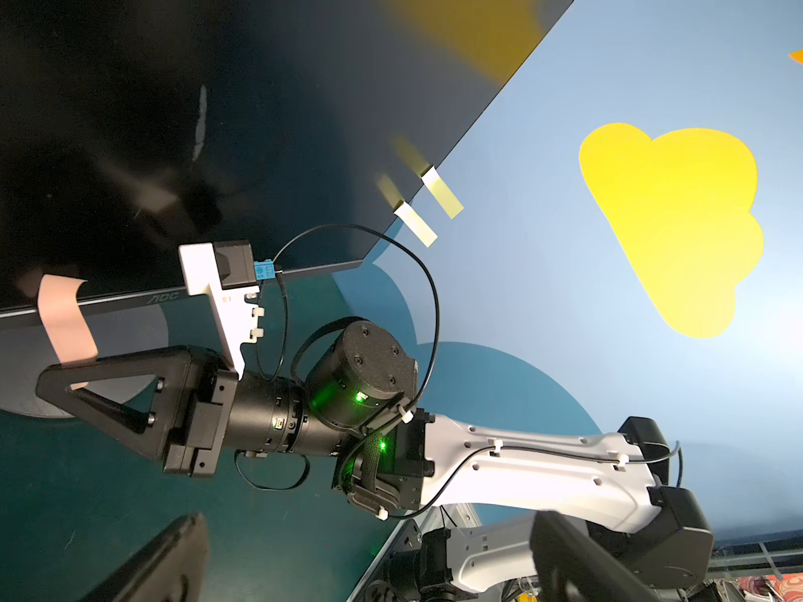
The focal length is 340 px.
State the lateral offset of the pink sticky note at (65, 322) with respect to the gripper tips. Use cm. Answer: 18.0 centimeters left.
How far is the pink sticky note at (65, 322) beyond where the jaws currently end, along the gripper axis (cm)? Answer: 11.7 centimeters.
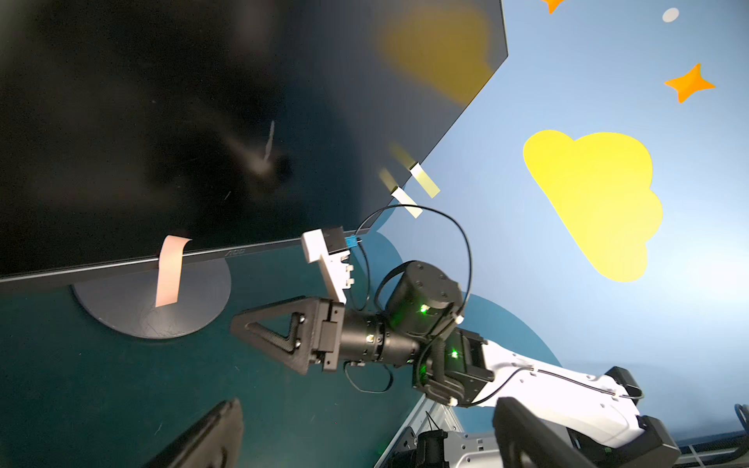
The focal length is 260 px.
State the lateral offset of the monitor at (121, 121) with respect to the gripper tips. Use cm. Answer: 13.5 centimeters left.
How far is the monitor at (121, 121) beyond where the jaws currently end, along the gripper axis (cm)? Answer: 9.6 centimeters.
